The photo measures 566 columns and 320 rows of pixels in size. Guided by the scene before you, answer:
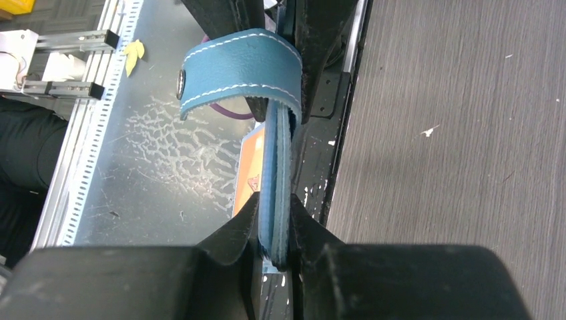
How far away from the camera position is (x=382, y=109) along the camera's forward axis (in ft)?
1.24

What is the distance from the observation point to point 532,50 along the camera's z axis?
0.32 meters

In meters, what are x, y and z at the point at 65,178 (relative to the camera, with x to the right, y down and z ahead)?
(-0.450, 0.031, 0.602)

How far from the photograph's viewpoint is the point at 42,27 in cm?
231.9

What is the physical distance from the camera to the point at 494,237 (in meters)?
0.31

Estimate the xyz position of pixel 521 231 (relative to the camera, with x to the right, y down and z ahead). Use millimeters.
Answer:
(253, 70, 298)

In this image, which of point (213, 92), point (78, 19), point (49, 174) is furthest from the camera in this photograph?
point (78, 19)

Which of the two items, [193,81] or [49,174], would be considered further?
[49,174]

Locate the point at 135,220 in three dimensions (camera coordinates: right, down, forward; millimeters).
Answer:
(-253, 100, 504)

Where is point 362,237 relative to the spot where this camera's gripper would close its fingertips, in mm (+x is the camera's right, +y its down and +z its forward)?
(106, 74, 209)

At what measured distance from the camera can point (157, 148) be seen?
513 mm

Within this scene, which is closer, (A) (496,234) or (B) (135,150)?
(A) (496,234)

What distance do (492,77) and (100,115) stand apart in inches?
26.39

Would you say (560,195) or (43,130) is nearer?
(560,195)

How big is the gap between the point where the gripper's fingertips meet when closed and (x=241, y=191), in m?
0.05

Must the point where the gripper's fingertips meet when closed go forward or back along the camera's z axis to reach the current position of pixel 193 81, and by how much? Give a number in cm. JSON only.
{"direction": "back", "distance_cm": 6.5}

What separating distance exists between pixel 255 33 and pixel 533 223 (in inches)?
14.14

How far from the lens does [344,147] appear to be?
0.39 m

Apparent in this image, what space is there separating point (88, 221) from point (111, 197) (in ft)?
0.23

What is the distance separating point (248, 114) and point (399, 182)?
239 millimetres

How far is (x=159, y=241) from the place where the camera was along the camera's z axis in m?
0.48

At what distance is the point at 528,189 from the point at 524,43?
16.8cm

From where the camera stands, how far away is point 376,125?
1.231ft

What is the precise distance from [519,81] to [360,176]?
0.21m

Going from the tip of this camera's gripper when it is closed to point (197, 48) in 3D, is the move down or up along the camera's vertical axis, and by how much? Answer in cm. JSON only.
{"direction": "up", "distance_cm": 5.3}

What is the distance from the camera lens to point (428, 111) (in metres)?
0.35

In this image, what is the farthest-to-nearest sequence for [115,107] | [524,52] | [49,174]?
[49,174], [115,107], [524,52]
